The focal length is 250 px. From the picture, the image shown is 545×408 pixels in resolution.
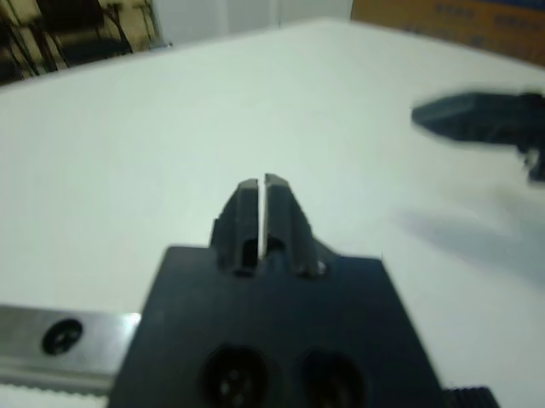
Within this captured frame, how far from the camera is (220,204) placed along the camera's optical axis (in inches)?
8.05

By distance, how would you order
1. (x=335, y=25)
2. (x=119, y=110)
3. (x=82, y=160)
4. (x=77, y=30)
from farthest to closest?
(x=77, y=30)
(x=335, y=25)
(x=119, y=110)
(x=82, y=160)

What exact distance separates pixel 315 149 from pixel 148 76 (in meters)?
0.326

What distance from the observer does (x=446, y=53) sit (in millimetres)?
505

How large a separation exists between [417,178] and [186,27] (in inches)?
97.89

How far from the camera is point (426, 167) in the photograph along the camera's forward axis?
237 mm

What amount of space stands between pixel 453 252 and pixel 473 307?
0.039 m

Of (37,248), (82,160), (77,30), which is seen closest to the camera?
(37,248)

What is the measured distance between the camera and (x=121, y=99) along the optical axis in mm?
357

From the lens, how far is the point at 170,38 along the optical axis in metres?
2.120

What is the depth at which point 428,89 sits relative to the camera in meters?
0.373

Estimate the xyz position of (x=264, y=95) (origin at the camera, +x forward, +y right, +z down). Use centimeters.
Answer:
(35.8, 1.0, -15.7)

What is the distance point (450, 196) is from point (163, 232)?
0.761 feet

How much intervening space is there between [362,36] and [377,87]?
308 mm

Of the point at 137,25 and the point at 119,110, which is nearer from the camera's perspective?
the point at 119,110

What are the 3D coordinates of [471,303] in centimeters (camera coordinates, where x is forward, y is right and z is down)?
(14.3, 12.3, 5.7)

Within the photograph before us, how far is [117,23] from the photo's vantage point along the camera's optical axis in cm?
177.8

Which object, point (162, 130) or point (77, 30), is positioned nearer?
point (162, 130)

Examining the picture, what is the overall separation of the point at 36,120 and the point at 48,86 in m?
0.131

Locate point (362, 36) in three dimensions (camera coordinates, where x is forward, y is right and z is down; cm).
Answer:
(59.2, 24.8, -40.2)

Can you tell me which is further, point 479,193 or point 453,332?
point 479,193

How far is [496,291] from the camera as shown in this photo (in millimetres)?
147

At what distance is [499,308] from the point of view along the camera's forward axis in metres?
0.140
